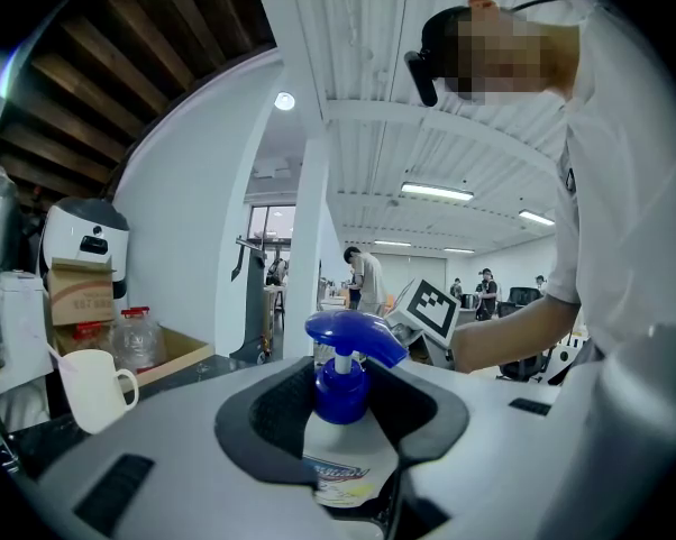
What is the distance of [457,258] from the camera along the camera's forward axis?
4.185 metres

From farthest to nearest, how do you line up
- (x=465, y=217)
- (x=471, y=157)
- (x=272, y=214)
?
(x=272, y=214) → (x=465, y=217) → (x=471, y=157)

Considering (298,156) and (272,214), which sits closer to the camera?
(298,156)

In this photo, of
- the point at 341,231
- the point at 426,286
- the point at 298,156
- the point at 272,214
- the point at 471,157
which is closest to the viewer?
the point at 426,286

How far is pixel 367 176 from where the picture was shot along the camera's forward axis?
2.648 meters

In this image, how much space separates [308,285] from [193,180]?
3.630 feet

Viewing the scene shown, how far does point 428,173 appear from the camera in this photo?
91.09 inches

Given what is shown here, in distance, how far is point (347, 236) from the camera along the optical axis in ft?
14.183

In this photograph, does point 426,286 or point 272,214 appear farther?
point 272,214

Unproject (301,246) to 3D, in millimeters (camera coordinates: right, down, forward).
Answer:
(-323, -210, 1480)

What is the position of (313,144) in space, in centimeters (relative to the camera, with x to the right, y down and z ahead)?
(-26.6, -138.6, 162.2)

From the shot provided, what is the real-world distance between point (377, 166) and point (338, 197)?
1.129 meters

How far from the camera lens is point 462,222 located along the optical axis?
358.2cm

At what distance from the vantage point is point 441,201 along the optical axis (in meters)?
3.083

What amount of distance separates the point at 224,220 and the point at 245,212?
17.679ft

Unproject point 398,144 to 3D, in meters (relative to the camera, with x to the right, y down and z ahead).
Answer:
(0.775, -1.643, 1.860)

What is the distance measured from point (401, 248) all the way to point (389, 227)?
0.655m

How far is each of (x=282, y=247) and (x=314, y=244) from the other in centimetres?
372.3

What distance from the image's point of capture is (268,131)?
2.218 metres

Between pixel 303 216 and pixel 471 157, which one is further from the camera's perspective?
pixel 471 157

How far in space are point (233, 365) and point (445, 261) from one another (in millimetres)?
5083

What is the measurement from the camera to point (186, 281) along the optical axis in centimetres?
63.9

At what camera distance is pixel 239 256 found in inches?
43.83
